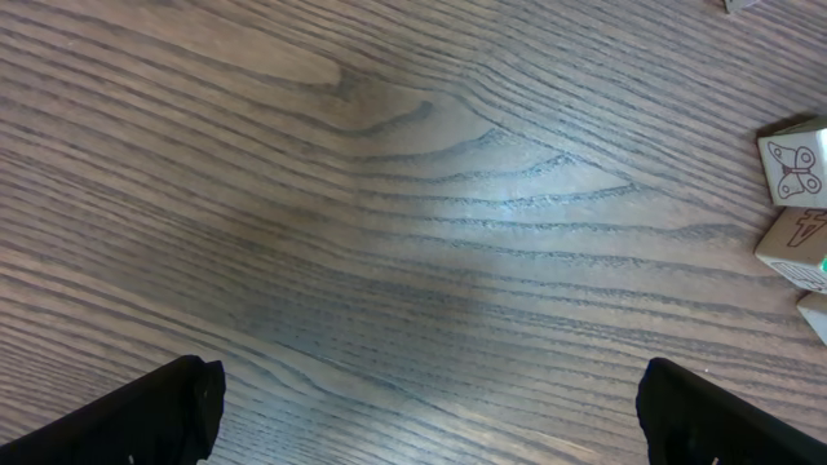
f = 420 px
The cube at (794, 149): left or right of the hand? right
How far vertically does the cube at (794, 149) sit from the gripper's forward line, in the gripper's own frame? (in m) Leave out the unit. Use signs: + is down. -0.031
What's the z-distance of the cube at (794, 149) from the camera? (in m) Leave out the unit. 0.162
